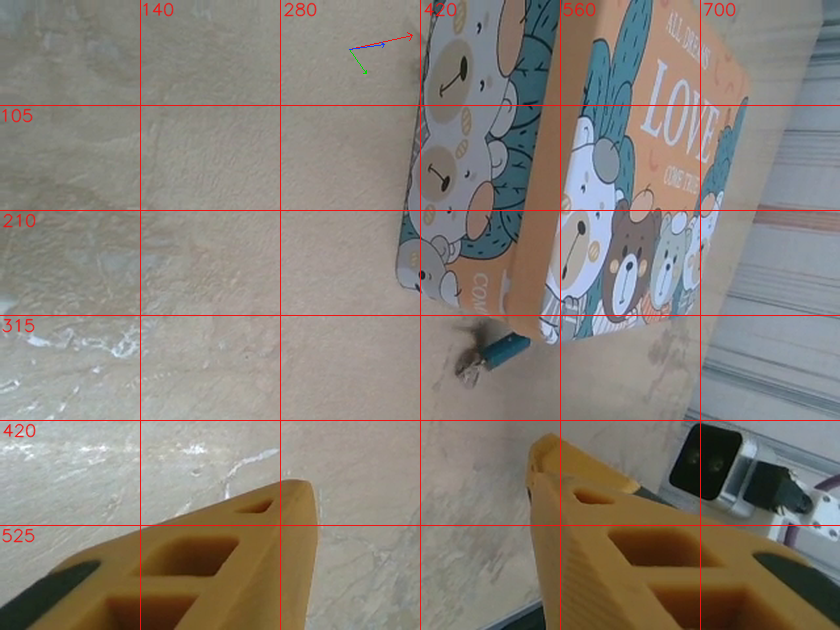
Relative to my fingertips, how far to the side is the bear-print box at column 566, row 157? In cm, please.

About 4.6 cm right, I think.

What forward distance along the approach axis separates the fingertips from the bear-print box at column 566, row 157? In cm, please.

Approx. 9.4 cm.

